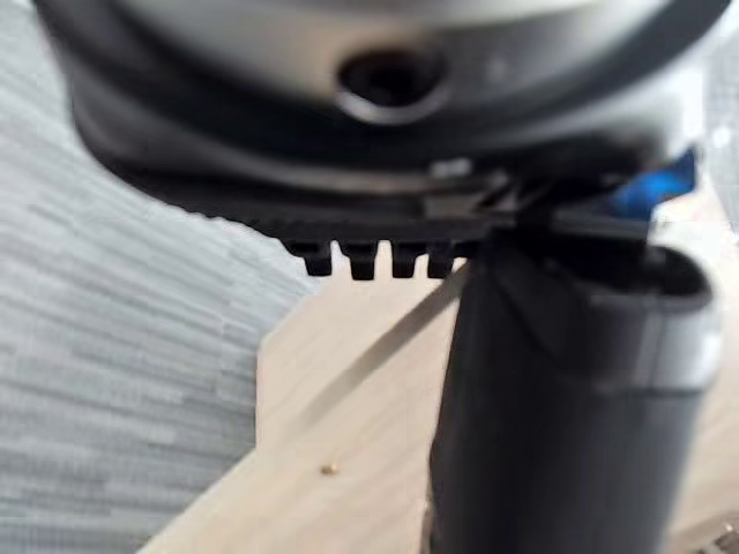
Distance between the spot at [200, 515] and the spot at [507, 289] please
Answer in m.
Answer:
0.145 m
Determine whether the spot at [104, 191] is located at a distance greater than 0.7 m from the camera.
Answer:
yes
For the log: distance between the spot at [721, 30] and the spot at [104, 191]? Answer in m.
Answer:
1.549 m
dist the spot at [394, 389] to the spot at [80, 457]? Answer in m.
Answer:
0.786 m
the camera and the spot at [507, 289] more than 0.04 m apart?
Answer:
yes
am i right that the spot at [200, 515] is further from camera than the spot at [80, 457]
Answer:
no
Is the spot at [721, 30] at a shallower depth than the spot at [394, 389]?
Answer:
yes
